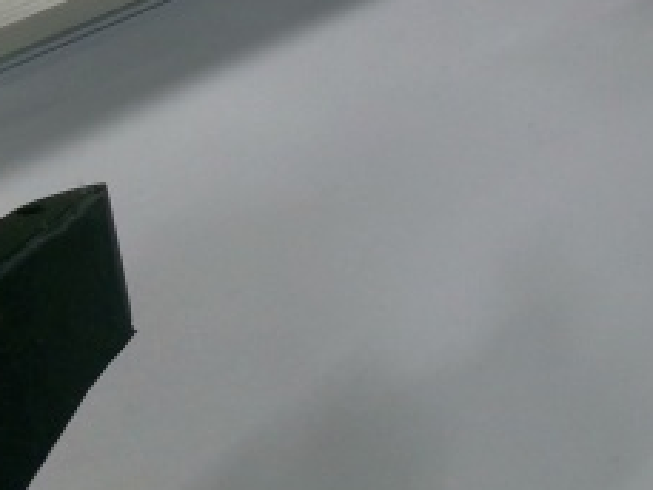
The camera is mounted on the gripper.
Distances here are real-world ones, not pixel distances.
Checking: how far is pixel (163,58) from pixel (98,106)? 2.9 centimeters.
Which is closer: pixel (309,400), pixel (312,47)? Pixel (309,400).
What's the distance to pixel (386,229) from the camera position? 16.8 centimeters.
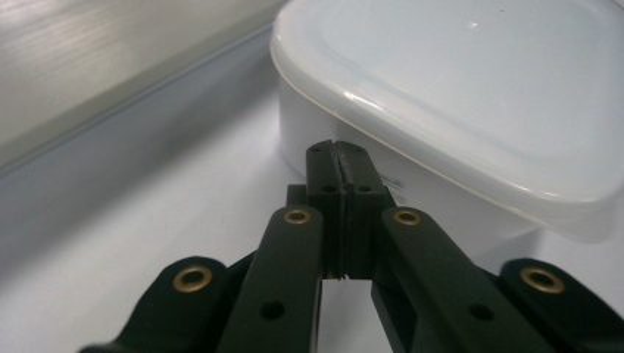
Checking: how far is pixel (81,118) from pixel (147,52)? 4.4 centimeters.
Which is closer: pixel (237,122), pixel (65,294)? Pixel (65,294).
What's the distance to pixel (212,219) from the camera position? 13.4 centimeters.
